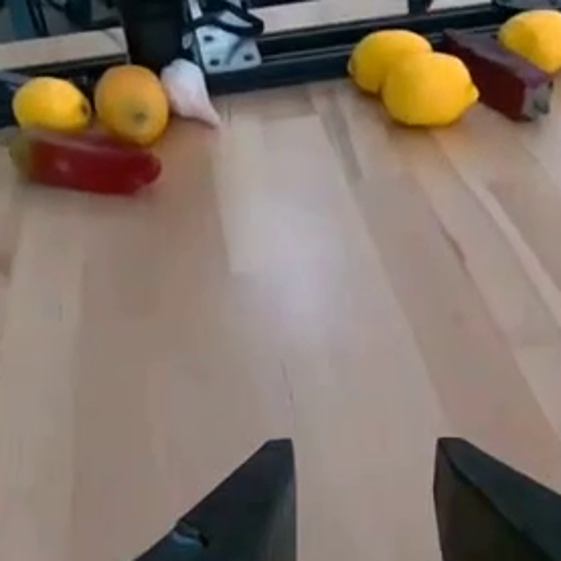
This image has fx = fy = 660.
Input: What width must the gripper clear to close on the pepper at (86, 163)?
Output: 43 millimeters.
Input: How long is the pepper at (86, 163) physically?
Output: 115 millimeters.
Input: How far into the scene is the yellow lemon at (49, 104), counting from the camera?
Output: 512 millimeters.
